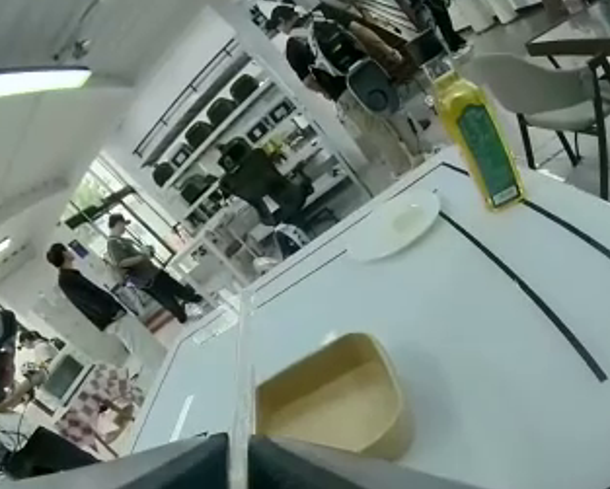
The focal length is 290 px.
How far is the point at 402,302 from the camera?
326 mm

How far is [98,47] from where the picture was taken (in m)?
2.359

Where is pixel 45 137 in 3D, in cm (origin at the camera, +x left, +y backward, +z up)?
(293.7, -260.1, 140.0)

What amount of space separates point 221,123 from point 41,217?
3.604 metres

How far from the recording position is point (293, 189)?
2.638 metres

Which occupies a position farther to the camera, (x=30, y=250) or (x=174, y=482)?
(x=30, y=250)

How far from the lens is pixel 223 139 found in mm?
3355

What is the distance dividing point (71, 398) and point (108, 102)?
3600 millimetres

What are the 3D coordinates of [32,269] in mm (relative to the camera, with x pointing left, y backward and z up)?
(4815, -3878, -310)

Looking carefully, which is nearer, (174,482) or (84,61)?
(174,482)

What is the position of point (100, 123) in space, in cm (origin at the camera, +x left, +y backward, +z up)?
(273.3, -340.4, 179.7)

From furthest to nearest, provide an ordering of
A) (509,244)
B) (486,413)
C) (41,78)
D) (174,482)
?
(41,78) > (509,244) > (486,413) > (174,482)

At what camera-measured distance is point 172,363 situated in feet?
2.009

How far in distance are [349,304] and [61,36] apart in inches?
124.69

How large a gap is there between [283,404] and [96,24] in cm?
344.8

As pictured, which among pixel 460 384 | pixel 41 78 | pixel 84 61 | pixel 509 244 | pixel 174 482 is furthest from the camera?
pixel 84 61

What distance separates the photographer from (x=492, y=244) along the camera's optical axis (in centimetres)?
30.7

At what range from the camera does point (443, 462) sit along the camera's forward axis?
0.551 feet

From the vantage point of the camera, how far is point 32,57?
1.657 metres

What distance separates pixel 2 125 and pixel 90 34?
122.2 cm

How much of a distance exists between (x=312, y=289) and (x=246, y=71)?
3.525 m

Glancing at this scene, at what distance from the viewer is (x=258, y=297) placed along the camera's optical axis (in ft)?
1.936

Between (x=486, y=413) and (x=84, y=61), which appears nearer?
(x=486, y=413)
